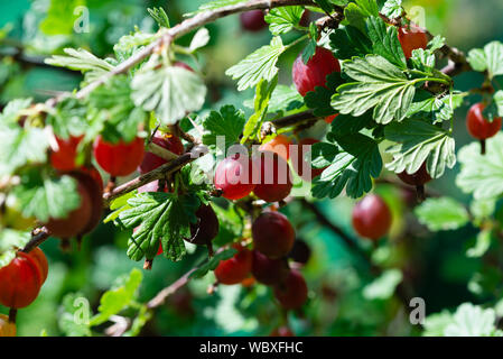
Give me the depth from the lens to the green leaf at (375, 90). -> Approx. 11.1 inches.
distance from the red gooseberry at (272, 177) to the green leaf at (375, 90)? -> Approx. 1.9 inches.
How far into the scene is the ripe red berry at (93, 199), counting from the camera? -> Approx. 9.4 inches.
